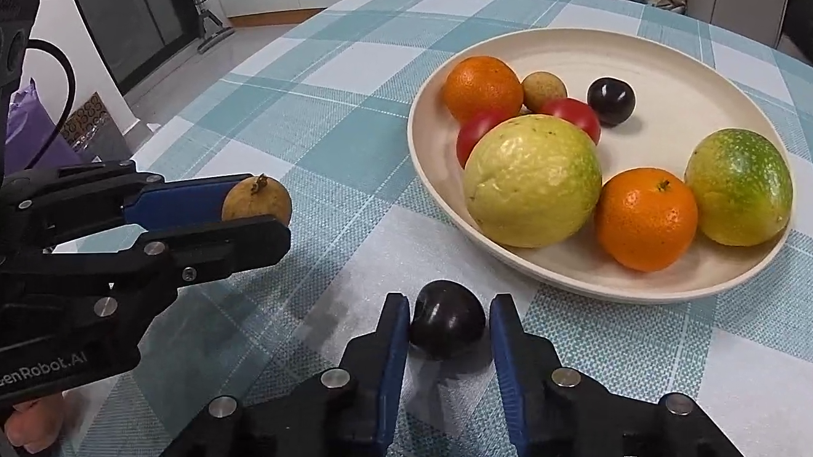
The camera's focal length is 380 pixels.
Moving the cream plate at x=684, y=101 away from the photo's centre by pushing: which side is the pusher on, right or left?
left
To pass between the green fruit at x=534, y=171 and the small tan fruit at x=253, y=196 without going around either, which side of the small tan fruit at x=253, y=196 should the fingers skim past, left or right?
right
